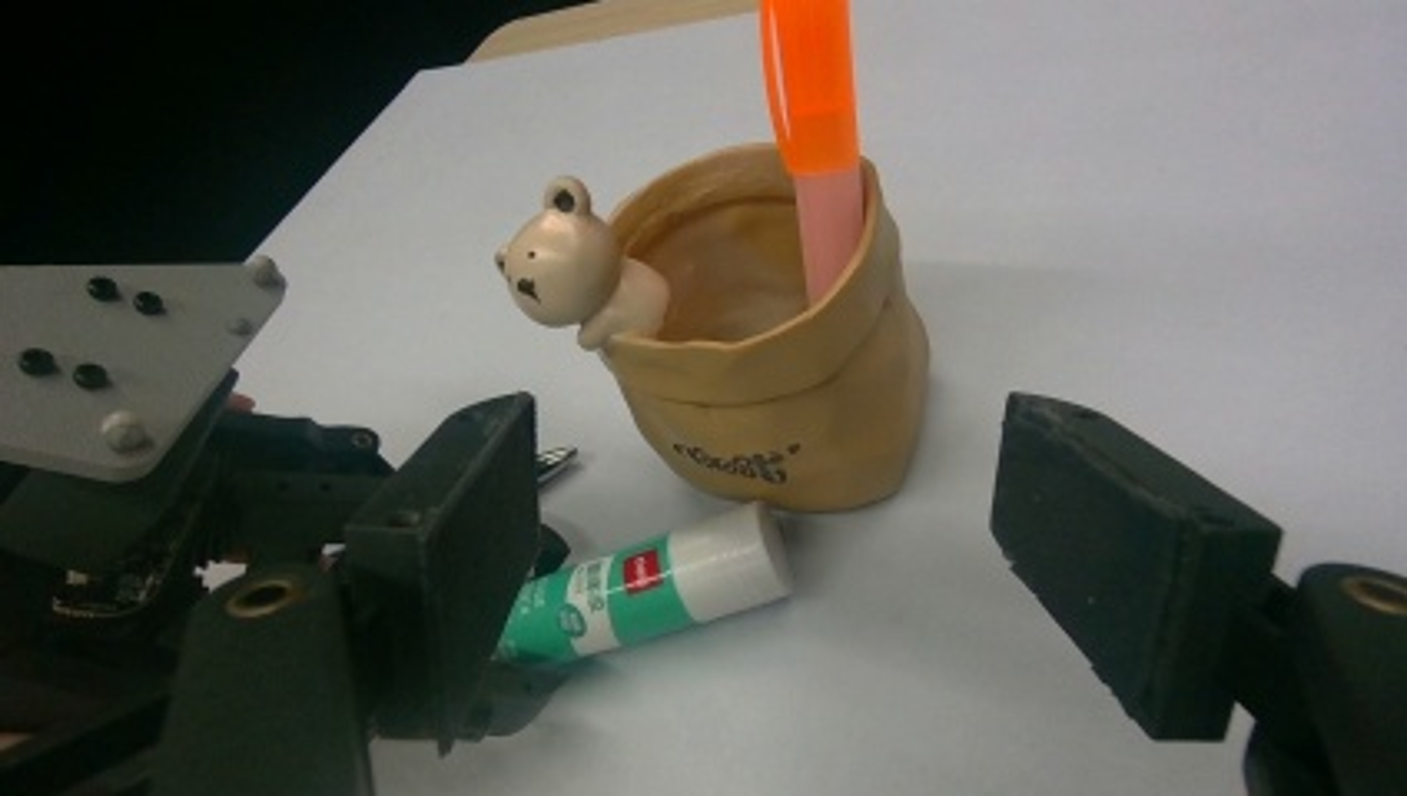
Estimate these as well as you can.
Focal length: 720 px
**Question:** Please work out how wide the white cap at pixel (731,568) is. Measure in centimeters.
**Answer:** 2.8

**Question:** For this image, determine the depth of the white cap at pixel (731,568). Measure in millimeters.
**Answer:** 178

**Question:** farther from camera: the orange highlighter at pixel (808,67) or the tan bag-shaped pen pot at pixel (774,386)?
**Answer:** tan bag-shaped pen pot

